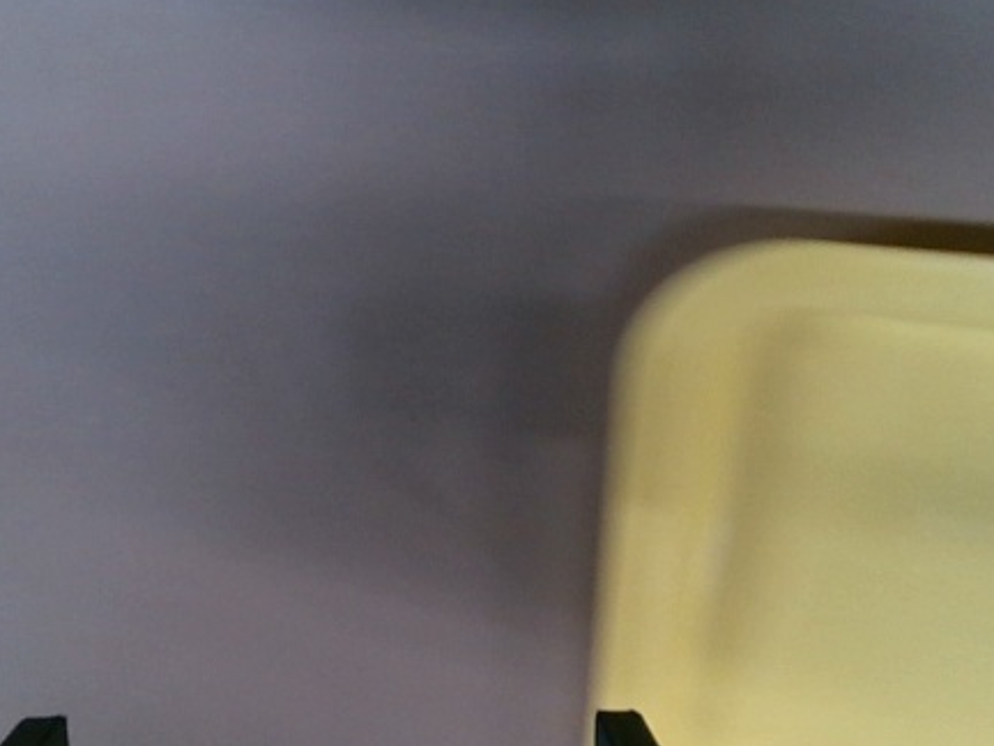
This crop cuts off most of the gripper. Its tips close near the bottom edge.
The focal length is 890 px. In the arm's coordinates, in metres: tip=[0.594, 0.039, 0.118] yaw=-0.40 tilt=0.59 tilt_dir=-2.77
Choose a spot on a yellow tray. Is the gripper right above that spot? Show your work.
Yellow tray: pixel (891, 588)
Going straight down, the gripper lands at: (528, 427)
Gap right in the image ≈ 0.101 m
Gap up in the image ≈ -0.026 m
Image right, in the arm's axes = (cos(yaw), sin(yaw)) = (cos(-0.40), sin(-0.40)) = (0.921, -0.389)
Image up, in the arm's axes = (-sin(yaw), cos(yaw)) = (0.389, 0.921)
Move = gap right × image right + gap up × image up = 0.101 × (0.921, -0.389) + (-0.026) × (0.389, 0.921) = (0.083, -0.063) m
Target = tip + move = (0.594, 0.039) + (0.083, -0.063) = (0.677, -0.024) m
Length of the move = √(0.083² + (-0.063)²) = 0.104 m
Lined up (within 0.02 m)? 0.104 ≥ 0.02, so no
